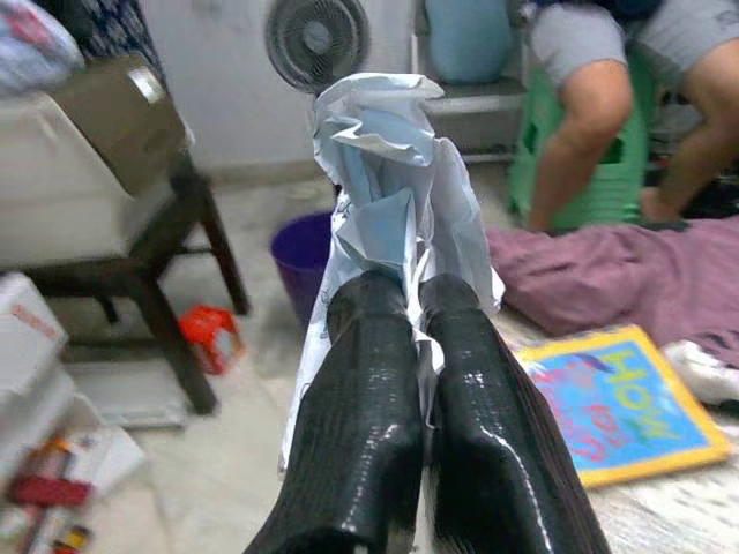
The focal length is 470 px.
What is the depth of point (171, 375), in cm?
97.9
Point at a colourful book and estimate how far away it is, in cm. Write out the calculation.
Pixel: (624, 404)
Edges: (587, 334), (661, 474)
Apparent size = sqrt((661 - 587)^2 + (474 - 334)^2) = 158 px
Actual size ≈ 16.6 cm
Depth = focal length * actual size / apparent size = 470 * 16.6 / 158 = 49.4 cm
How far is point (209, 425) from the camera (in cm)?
101.7
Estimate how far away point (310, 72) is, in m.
1.117
